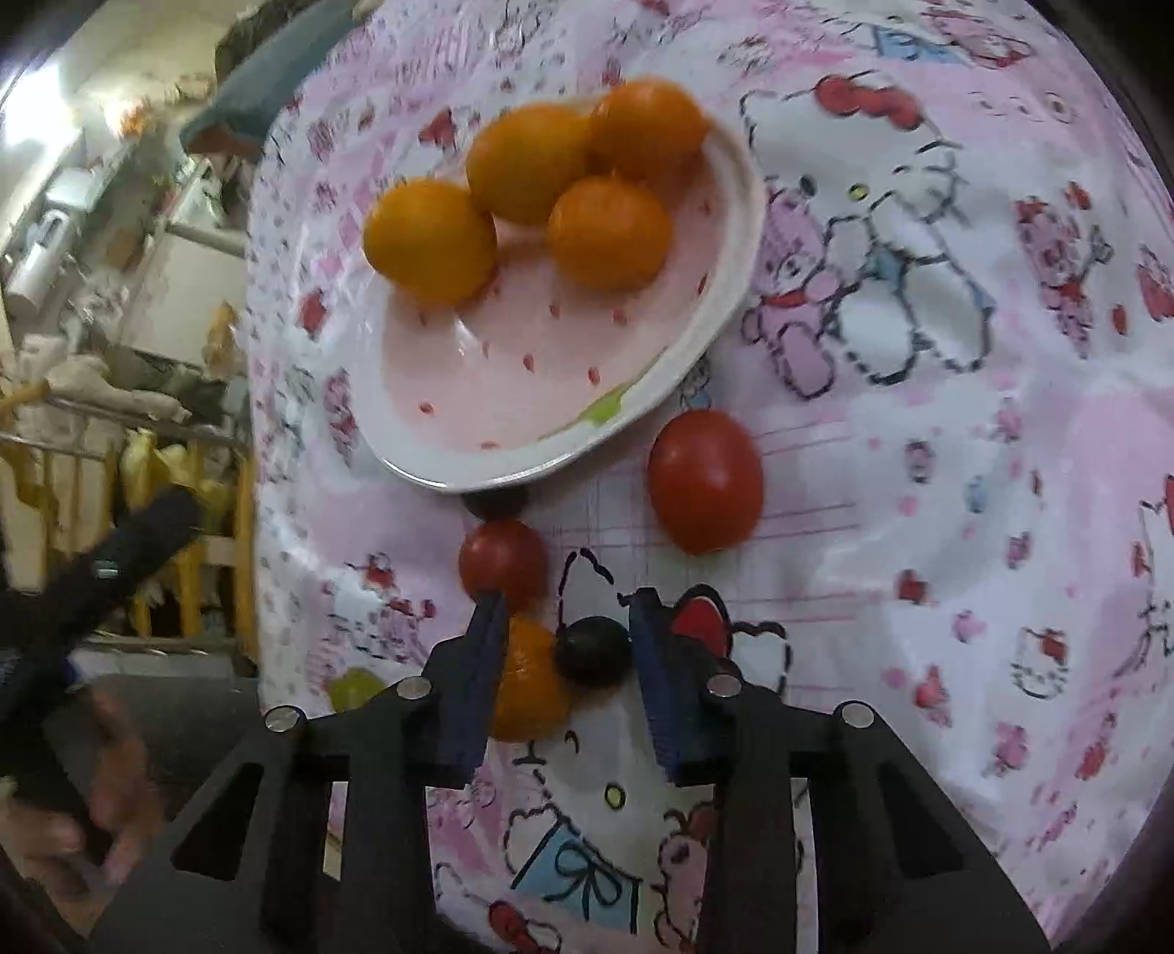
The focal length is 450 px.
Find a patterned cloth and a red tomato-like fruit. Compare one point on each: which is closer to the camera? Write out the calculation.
Patterned cloth: at (943, 365), depth ≈ 8.5 cm
Red tomato-like fruit: at (703, 461), depth ≈ 10.6 cm
Depths: 8.5 < 10.6
Closer: patterned cloth
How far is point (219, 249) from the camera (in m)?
1.653
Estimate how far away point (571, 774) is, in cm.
13.2
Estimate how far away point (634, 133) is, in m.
0.116
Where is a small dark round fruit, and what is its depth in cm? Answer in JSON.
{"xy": [593, 650], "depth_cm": 12.6}
